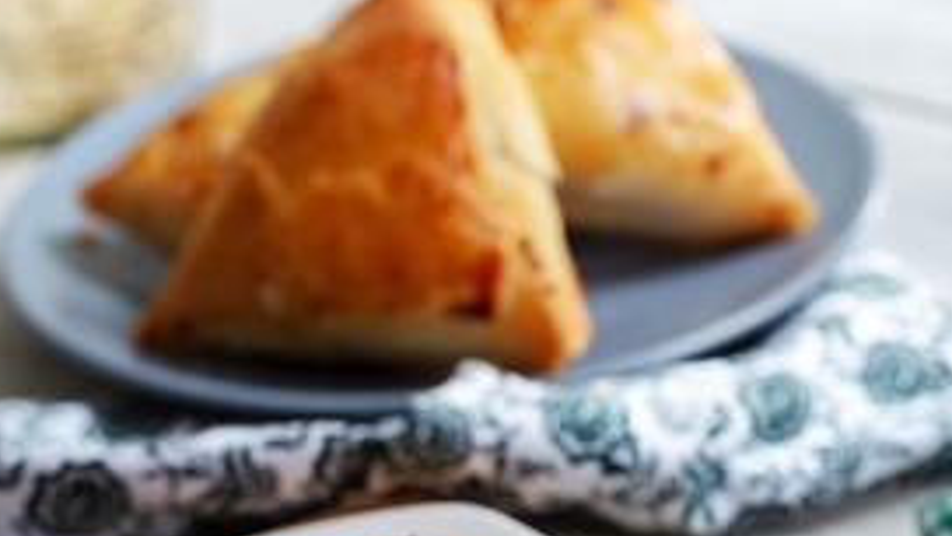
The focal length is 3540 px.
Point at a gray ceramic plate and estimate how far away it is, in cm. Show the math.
Position in the image: (614, 271)
Opposite edges: (19, 299), (852, 229)
Span in the image = √((852 - 19)² + (299 - 229)²) = 836 px
Real span ≈ 22.1 cm
Depth = focal length · real span / span in the image = 3540 · 22.1 / 836 = 93.6 cm
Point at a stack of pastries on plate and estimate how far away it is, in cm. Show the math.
Position in the image: (449, 166)
Opposite edges: (141, 236), (743, 82)
Span in the image = √((743 - 141)² + (236 - 82)²) = 621 px
Real span ≈ 15.9 cm
Depth = focal length · real span / span in the image = 3540 · 15.9 / 621 = 90.6 cm
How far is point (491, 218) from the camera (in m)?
0.889
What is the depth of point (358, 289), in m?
0.886
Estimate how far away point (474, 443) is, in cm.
84.7
